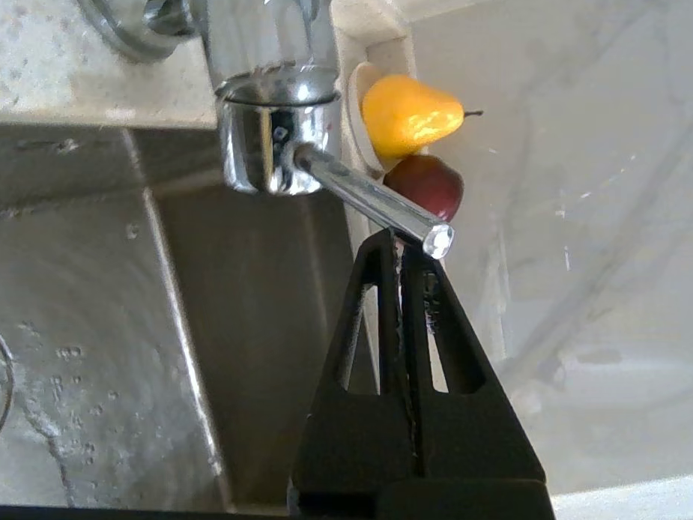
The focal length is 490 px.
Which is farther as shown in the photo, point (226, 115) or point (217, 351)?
point (217, 351)

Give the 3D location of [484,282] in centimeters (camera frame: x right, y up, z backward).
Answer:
(15.5, -2.6, -54.6)

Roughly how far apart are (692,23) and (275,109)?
1.553 ft

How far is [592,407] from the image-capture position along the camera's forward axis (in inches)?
21.03

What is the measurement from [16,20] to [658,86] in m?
0.52

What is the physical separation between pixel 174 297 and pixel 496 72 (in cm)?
41.2

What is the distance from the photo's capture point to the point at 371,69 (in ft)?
1.65

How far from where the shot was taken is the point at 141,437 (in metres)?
0.46

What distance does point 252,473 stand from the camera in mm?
528

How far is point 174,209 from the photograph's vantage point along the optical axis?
19.89 inches

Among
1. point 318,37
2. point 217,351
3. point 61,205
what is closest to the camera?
point 318,37

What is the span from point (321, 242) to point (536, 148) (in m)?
0.25

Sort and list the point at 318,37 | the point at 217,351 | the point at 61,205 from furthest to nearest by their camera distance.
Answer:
1. the point at 217,351
2. the point at 61,205
3. the point at 318,37

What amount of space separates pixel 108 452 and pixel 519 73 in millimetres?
537

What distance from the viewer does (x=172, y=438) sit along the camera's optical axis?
1.614 feet

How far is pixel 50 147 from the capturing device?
0.21 metres

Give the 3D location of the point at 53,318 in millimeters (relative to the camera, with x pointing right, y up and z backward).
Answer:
(-241, -49, -399)

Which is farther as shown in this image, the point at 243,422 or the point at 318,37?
the point at 243,422

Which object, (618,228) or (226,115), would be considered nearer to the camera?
(226,115)

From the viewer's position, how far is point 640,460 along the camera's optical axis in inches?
20.87

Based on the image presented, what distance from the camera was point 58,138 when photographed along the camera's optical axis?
197mm

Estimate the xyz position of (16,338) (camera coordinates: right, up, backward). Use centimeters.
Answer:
(-25.2, -6.0, -37.0)

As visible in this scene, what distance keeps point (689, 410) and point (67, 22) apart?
61.8cm
